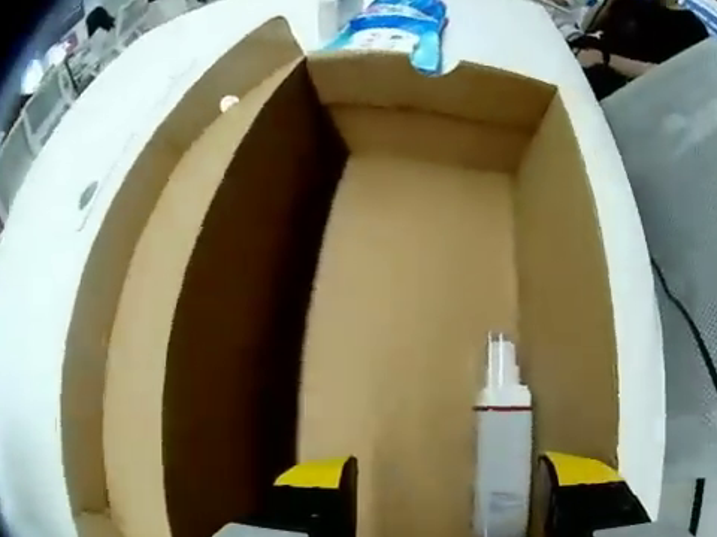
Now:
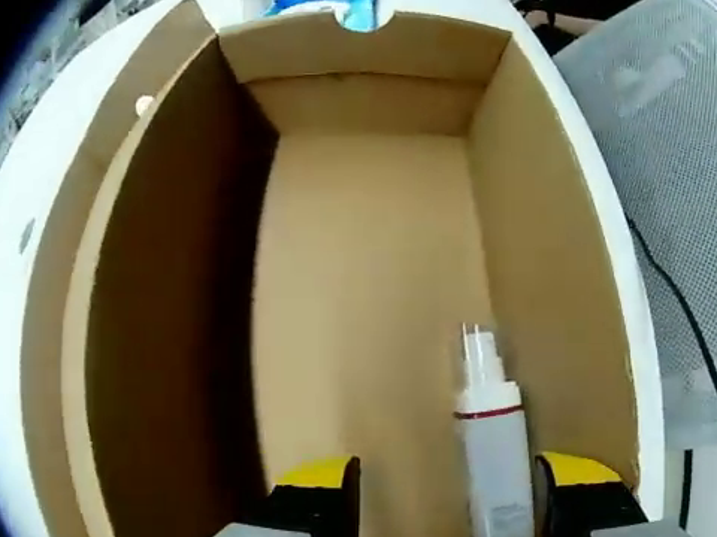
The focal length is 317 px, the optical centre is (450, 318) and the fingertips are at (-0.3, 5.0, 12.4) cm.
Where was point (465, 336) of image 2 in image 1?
[490, 343]
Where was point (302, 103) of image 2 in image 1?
[373, 129]
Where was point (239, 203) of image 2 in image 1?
[310, 210]
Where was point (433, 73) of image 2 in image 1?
[488, 117]
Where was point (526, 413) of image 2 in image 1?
[533, 416]
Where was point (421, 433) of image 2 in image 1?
[440, 426]
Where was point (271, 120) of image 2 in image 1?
[344, 140]
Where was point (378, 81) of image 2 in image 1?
[440, 118]
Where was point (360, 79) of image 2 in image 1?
[425, 115]
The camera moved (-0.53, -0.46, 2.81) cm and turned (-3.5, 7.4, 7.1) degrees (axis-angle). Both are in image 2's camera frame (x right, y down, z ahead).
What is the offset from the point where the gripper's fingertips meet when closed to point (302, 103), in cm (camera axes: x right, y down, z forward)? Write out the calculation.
In image 1: (373, 129)
Lens distortion: too large to triangulate
Estimated depth ≈ 13.5 cm
Right of the camera ≈ -8.5 cm
Down from the camera ≈ -12.3 cm
Offset = (right, down, depth) − fingertips = (-8.5, -12.3, 13.5) − (-0.3, 5.0, 12.4) = (-8.2, -17.3, 1.1) cm
Between the fingers? no
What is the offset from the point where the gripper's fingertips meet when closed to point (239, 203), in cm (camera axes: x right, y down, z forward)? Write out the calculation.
In image 1: (310, 210)
Lens distortion: too large to triangulate
Estimated depth ≈ 13.4 cm
Right of the camera ≈ -11.3 cm
Down from the camera ≈ -6.2 cm
Offset = (right, down, depth) − fingertips = (-11.3, -6.2, 13.4) − (-0.3, 5.0, 12.4) = (-11.0, -11.2, 1.0) cm
Between the fingers? no
